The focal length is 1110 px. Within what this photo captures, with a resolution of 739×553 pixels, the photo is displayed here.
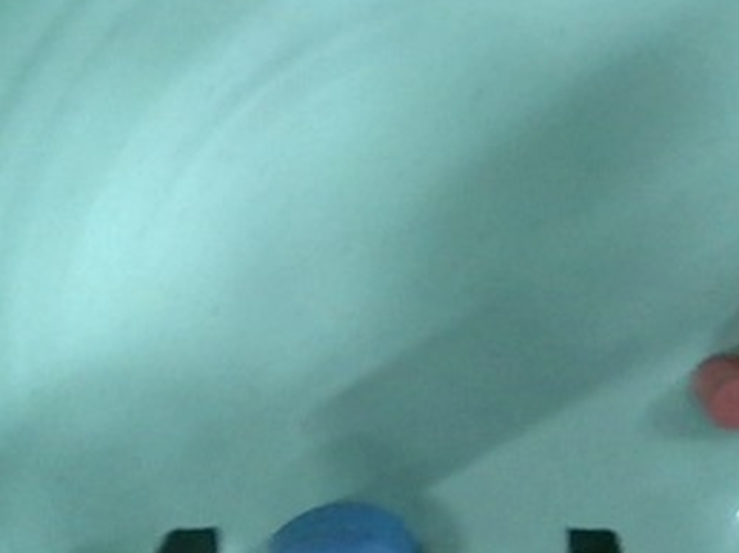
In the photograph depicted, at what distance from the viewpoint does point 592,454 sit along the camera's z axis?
0.175 meters

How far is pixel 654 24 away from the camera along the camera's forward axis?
15.0cm

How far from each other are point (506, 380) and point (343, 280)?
1.17 inches

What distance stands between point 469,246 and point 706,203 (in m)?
0.036

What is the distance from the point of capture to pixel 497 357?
0.169 meters

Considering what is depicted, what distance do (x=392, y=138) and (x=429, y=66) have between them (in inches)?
0.45

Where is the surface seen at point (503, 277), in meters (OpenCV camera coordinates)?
(0.020, 0.000, 0.165)

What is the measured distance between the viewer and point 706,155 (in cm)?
15.7

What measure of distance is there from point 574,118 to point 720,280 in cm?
3.4

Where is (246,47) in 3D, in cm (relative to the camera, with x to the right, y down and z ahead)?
(-1.7, -3.2, 15.2)

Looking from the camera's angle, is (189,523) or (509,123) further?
(189,523)

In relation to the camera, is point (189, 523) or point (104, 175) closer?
point (104, 175)

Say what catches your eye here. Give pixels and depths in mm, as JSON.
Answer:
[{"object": "green plate", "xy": [255, 18], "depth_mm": 150}]

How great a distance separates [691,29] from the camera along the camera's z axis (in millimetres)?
150

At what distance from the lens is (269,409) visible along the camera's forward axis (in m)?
0.172

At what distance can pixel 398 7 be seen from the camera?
5.90 inches

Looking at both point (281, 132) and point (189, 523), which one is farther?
point (189, 523)

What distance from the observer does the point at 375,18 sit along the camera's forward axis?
15.0 centimetres
